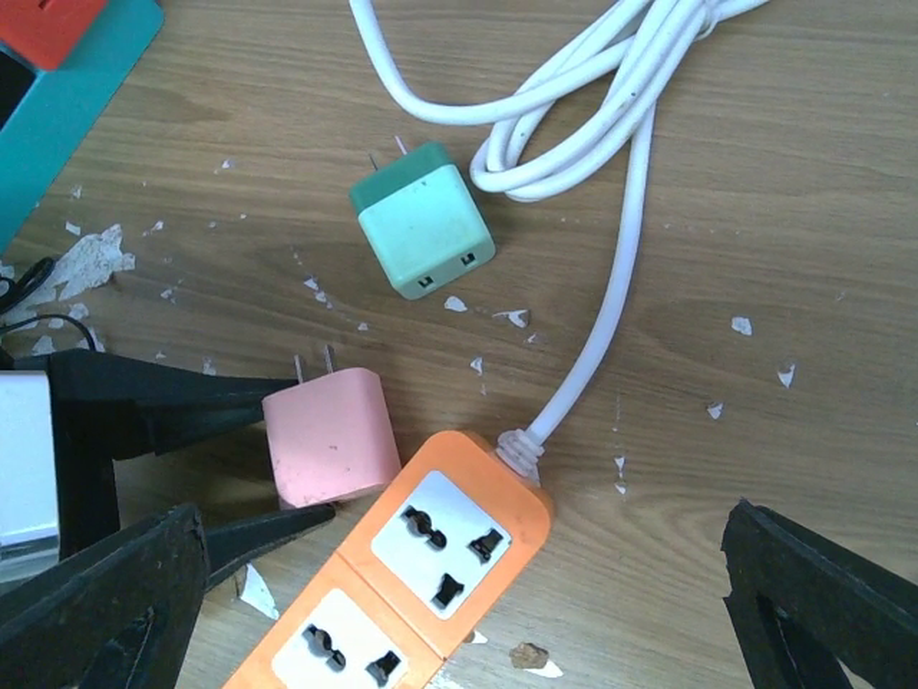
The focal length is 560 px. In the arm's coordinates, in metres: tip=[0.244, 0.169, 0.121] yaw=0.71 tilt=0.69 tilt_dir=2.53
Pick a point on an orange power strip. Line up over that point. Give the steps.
Orange power strip: pixel (445, 541)
Going straight down, the gripper lands at: (517, 506)
Error right in the picture ≈ -0.023 m
Error up in the picture ≈ -0.010 m
Picture right, in the arm's axes = (cos(yaw), sin(yaw)) = (cos(0.71), sin(0.71)) = (0.758, 0.652)
Picture up, in the arm's axes = (-sin(yaw), cos(yaw)) = (-0.652, 0.758)
Move = error right * picture right + error up * picture up = -0.023 * (0.758, 0.652) + (-0.010) * (-0.652, 0.758) = (-0.011, -0.023) m
Target = tip + move = (0.244, 0.169) + (-0.011, -0.023) = (0.233, 0.146) m
Length of the move = sqrt((-0.011)^2 + (-0.023)^2) = 0.025 m
Lined up already (within 0.02 m)? 0.025 >= 0.02, so no
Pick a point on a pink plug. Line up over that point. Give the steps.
Pink plug: pixel (330, 427)
Going straight down, the gripper lands at: (517, 506)
Error right in the picture ≈ -0.064 m
Error up in the picture ≈ 0.026 m
Picture right, in the arm's axes = (cos(yaw), sin(yaw)) = (cos(0.71), sin(0.71)) = (0.758, 0.652)
Picture up, in the arm's axes = (-sin(yaw), cos(yaw)) = (-0.652, 0.758)
Move = error right * picture right + error up * picture up = -0.064 * (0.758, 0.652) + 0.026 * (-0.652, 0.758) = (-0.065, -0.022) m
Target = tip + move = (0.244, 0.169) + (-0.065, -0.022) = (0.179, 0.147) m
Length of the move = sqrt((-0.065)^2 + (-0.022)^2) = 0.069 m
Lined up already (within 0.02 m)? 0.069 >= 0.02, so no
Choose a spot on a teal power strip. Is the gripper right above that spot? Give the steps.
Teal power strip: pixel (62, 104)
Going straight down, the gripper lands at: (517, 506)
Error right in the picture ≈ -0.206 m
Error up in the picture ≈ 0.179 m
Picture right, in the arm's axes = (cos(yaw), sin(yaw)) = (cos(0.71), sin(0.71)) = (0.758, 0.652)
Picture up, in the arm's axes = (-sin(yaw), cos(yaw)) = (-0.652, 0.758)
Move = error right * picture right + error up * picture up = -0.206 * (0.758, 0.652) + 0.179 * (-0.652, 0.758) = (-0.273, 0.001) m
Target = tip + move = (0.244, 0.169) + (-0.273, 0.001) = (-0.029, 0.170) m
Length of the move = sqrt((-0.273)^2 + 0.001^2) = 0.273 m
Lined up (within 0.02 m)? 0.273 >= 0.02, so no
